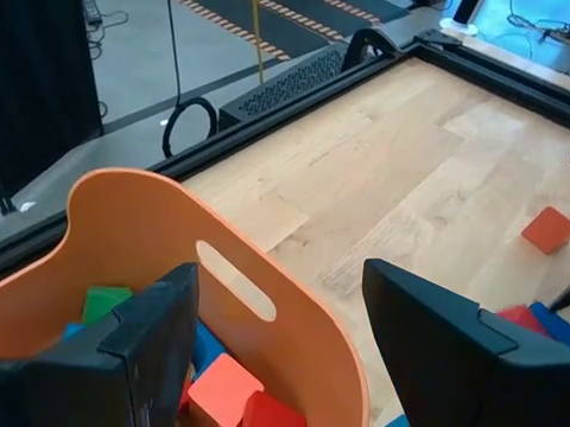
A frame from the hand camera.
Turning the picture a quarter turn counterclockwise, is the small red block near 258,409 then above or below the orange block near 549,231?
below
Switching sharp focus from the orange block near 549,231 to the small red block near 258,409, should the focus distance move farther or nearer?
nearer
Sliding the small red block near 258,409 toward the green block near 105,297? Push it right or left, as the camera sees it?
left
In a 180-degree rotated copy of this photo, is the gripper to the right of the green block near 105,297?
no
If the image were mirrored left to right before planning, on which side, right or left, would the orange block near 549,231 appear?
left
If the camera were focused on the small red block near 258,409, would switching to the orange block near 549,231 mean focusing nearer?
no
